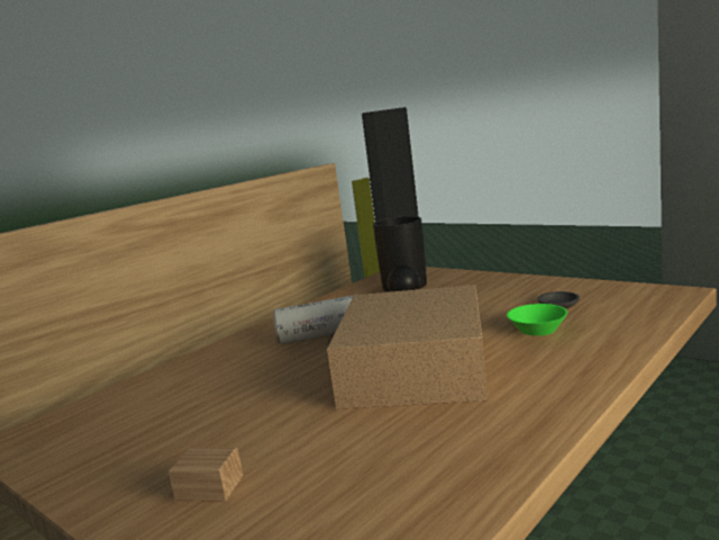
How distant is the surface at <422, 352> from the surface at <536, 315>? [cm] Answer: Around 27.8 cm.
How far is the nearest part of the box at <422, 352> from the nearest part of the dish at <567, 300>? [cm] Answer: Around 12.8 cm.
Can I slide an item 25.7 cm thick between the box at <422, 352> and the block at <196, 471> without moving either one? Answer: No.
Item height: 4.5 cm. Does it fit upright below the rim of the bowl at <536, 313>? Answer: No.
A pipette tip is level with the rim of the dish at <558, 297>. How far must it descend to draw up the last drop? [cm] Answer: Around 1.0 cm.
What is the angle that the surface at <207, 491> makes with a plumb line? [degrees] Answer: Around 0 deg.
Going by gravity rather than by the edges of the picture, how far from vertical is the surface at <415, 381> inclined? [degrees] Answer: Around 0 deg.
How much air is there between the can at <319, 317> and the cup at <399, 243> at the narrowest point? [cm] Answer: Around 15.8 cm.
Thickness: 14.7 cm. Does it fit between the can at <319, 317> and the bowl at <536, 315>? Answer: Yes.
